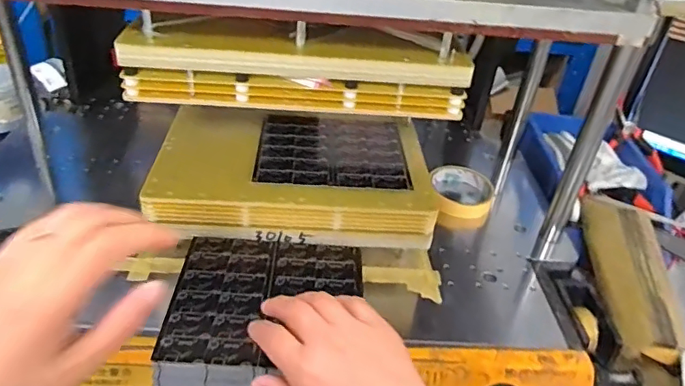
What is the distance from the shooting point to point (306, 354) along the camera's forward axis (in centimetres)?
34.4

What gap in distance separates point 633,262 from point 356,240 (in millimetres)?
341

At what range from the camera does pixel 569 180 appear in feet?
1.913

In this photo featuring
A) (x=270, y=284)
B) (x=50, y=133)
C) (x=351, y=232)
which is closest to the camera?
(x=270, y=284)

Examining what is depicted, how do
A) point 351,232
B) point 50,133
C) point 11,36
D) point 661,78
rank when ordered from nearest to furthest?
point 351,232 → point 11,36 → point 50,133 → point 661,78

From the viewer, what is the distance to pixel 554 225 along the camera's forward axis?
61.6cm

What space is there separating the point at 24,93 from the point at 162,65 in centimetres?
36.4

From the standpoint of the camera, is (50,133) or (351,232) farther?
(50,133)

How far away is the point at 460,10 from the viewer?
37.5cm

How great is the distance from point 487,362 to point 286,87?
305mm

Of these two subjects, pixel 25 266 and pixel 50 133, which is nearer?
pixel 25 266

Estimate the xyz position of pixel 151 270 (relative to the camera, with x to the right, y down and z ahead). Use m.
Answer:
(-0.195, 0.077, 0.531)

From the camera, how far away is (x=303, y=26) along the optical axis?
420 mm

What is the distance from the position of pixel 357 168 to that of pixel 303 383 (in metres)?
0.270

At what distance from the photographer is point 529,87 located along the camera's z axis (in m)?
0.697

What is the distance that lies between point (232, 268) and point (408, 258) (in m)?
0.195

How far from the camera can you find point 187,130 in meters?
0.592

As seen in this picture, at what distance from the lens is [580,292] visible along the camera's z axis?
0.590 meters

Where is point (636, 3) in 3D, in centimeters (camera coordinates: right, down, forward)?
(21.7, -14.0, 37.7)

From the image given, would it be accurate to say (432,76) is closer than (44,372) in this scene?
No

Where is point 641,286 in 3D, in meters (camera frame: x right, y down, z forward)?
(0.338, 0.104, 0.602)

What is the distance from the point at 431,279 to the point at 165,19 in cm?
36.6

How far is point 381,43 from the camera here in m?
0.442
